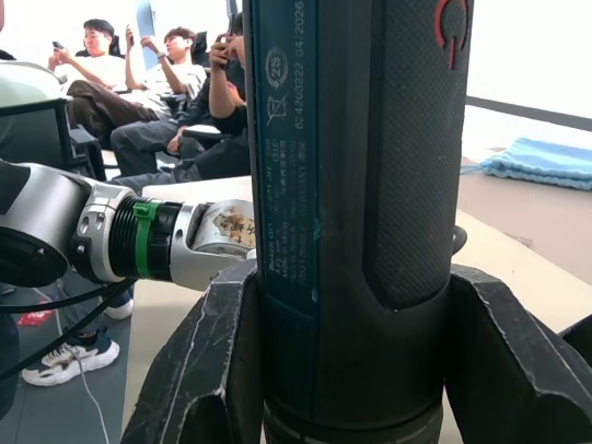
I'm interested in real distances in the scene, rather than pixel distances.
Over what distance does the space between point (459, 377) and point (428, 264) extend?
0.024 meters

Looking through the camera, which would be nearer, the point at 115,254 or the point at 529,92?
the point at 115,254

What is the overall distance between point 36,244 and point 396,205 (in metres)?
0.264

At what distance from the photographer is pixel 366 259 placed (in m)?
0.065

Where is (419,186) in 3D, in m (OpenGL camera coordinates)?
(0.018, 0.005, -0.063)

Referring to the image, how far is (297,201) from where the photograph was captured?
6.5 cm

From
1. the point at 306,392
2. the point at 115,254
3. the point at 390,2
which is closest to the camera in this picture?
the point at 390,2

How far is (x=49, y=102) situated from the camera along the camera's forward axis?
135.3cm

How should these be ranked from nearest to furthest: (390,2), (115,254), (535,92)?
(390,2), (115,254), (535,92)

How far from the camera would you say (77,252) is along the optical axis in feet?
0.914

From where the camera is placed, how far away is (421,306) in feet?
0.230

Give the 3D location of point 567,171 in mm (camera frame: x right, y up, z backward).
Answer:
(400, 75, -607)

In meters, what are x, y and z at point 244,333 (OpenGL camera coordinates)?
(-0.008, -0.017, -0.068)

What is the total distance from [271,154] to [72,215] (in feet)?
0.856

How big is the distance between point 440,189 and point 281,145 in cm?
2.5

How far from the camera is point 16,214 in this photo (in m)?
0.265

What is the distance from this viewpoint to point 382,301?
0.220 feet

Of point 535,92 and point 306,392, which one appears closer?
point 306,392

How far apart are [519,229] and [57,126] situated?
4.557 feet

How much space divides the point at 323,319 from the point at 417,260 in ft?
0.058

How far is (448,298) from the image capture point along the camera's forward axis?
0.076 m

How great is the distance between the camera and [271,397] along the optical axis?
0.270 ft

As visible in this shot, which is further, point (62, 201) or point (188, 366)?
point (62, 201)
